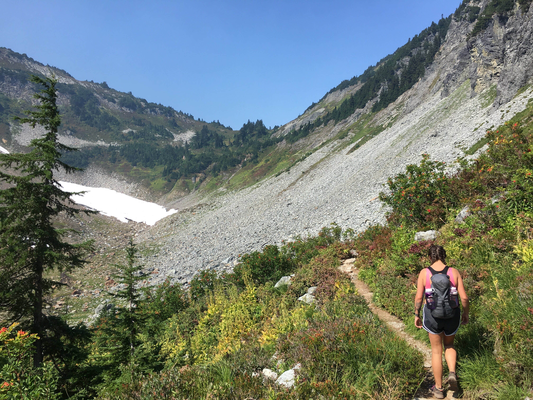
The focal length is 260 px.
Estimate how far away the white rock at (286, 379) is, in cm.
401.2
